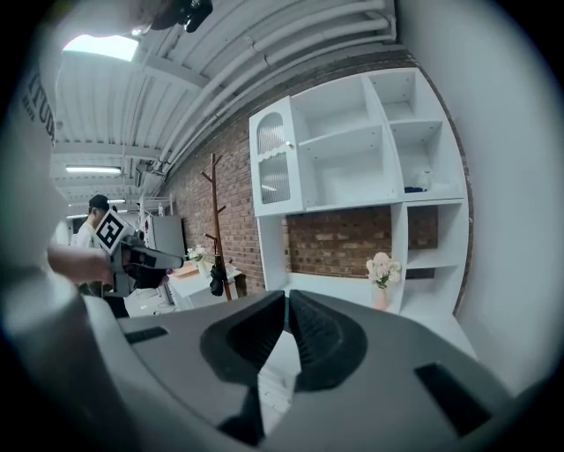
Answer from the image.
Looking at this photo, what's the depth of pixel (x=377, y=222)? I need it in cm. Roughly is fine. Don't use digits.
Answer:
Seventy centimetres
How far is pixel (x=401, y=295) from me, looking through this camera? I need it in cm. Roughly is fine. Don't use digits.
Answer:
Forty-one centimetres
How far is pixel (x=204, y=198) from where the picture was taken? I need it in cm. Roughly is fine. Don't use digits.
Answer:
One hundred sixty-four centimetres
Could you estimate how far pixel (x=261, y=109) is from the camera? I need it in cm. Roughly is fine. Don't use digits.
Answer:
One hundred five centimetres
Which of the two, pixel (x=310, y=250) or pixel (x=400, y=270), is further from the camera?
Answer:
Pixel (x=310, y=250)
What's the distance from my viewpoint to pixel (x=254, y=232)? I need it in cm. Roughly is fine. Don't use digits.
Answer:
One hundred twenty centimetres
